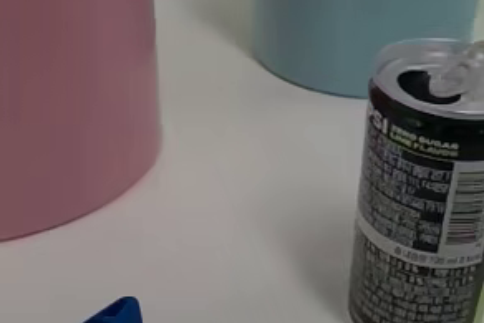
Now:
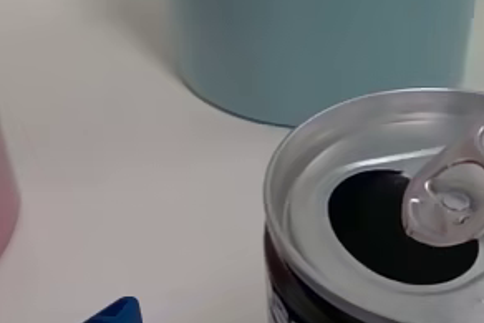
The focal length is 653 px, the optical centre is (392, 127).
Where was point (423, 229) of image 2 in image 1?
[437, 91]
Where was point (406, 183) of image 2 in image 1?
[430, 76]
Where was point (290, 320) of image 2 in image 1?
[383, 118]
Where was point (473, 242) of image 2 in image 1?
[458, 95]
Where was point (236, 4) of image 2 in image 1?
[311, 5]
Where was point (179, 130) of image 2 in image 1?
[263, 93]
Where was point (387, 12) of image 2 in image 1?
[414, 16]
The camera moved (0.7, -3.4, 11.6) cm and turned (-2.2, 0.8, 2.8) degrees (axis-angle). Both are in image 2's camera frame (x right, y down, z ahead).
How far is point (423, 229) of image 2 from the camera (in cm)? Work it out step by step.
Same point in image 1: (437, 91)
Lens distortion: small
Corrected for the turn = (437, 91) rotated by (2.2, -0.8, -2.8) degrees = (426, 64)
Parallax in y = 64 - 229 = -165 px
Pixels from centre = 64 - 127 = -63 px
Depth = (focal length * move down - pixels from centre * move ahead) / parallax = (653 * (-3.4) - (-63) * 11.6) / (-165) = (-2220.2 - (-730.8)) / (-165) = -1489.4 / (-165) = 9.0 cm
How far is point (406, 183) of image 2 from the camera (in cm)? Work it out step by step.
Same point in image 1: (430, 76)
Lens distortion: small
Corrected for the turn = (430, 76) rotated by (2.2, -0.8, -2.8) degrees = (418, 49)
Parallax in y = 49 - 183 = -134 px
Pixels from centre = 49 - 127 = -78 px
Depth = (focal length * move down - pixels from centre * move ahead) / parallax = (653 * (-3.4) - (-78) * 11.6) / (-134) = (-2220.2 - (-904.8)) / (-134) = -1315.4 / (-134) = 9.8 cm
